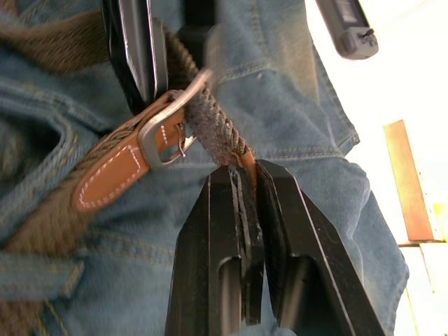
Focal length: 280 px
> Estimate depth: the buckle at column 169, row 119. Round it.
Depth: 10 centimetres.
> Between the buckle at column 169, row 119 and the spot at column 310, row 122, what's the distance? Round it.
roughly 20 centimetres
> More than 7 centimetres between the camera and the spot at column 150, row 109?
Yes
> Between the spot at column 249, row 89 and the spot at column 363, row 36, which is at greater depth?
The spot at column 363, row 36 is further away.
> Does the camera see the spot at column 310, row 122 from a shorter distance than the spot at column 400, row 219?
Yes
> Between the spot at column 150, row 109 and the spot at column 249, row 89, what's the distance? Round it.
I'd say 18 centimetres.
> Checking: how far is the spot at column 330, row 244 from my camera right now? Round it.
6 centimetres or so.
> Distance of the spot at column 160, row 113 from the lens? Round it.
10 centimetres from the camera.
